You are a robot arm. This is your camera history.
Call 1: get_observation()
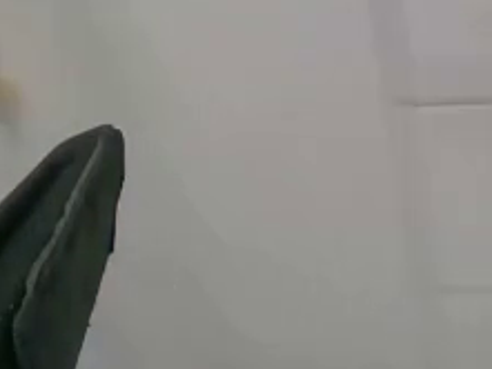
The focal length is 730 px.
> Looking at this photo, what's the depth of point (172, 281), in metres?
It's 0.830 m away.
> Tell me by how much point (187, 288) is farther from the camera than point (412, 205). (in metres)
It's 0.170 m deeper.
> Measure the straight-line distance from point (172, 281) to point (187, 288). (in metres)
I'd say 0.019 m.
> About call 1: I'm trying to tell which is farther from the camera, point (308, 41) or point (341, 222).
That would be point (341, 222).
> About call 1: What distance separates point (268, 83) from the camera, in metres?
It's about 0.612 m away.
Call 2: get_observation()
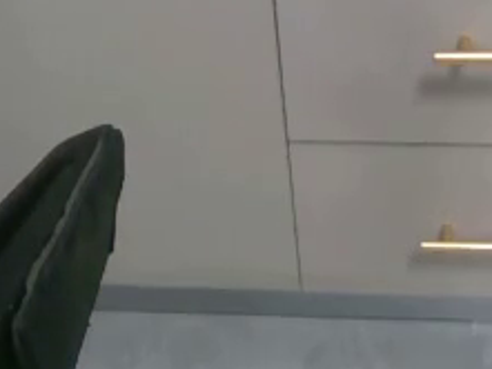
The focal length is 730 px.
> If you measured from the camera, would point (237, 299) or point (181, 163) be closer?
point (181, 163)
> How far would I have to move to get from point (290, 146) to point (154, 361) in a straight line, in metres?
I'd say 0.303 m.
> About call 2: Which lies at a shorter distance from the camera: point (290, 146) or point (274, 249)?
That would be point (290, 146).
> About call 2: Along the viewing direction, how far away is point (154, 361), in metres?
Roughly 0.836 m.
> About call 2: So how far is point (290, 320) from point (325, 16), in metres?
0.388 m or so.
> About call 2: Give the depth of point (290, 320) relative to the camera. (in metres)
0.849 m or so.
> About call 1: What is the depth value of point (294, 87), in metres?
Close to 0.608 m.
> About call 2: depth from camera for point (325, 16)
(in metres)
Estimated at 0.601 m.
